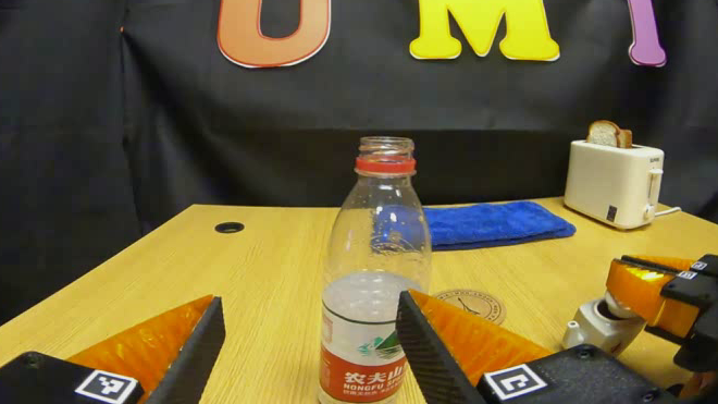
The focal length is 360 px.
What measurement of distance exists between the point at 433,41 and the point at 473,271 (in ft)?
1.67

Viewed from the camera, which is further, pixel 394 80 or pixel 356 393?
pixel 394 80

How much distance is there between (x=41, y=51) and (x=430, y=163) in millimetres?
888

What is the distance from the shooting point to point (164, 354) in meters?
0.09

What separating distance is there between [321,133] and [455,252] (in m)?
0.37

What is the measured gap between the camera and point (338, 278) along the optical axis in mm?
168

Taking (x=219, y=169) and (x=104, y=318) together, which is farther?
(x=219, y=169)

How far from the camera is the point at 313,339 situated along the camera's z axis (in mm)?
293

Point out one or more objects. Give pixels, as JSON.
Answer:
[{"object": "water bottle", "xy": [372, 282]}]

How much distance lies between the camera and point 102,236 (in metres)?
0.64

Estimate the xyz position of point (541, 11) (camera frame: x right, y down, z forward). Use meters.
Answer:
(0.425, -0.450, 0.585)

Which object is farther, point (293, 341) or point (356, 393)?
point (293, 341)

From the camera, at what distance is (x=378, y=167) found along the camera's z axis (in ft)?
0.53

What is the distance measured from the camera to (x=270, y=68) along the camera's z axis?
2.150ft

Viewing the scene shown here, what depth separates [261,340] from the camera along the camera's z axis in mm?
286

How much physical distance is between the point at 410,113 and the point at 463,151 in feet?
0.46

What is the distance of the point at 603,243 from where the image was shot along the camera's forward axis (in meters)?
0.46

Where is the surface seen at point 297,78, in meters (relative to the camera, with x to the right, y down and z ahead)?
(-0.122, -0.283, 0.658)
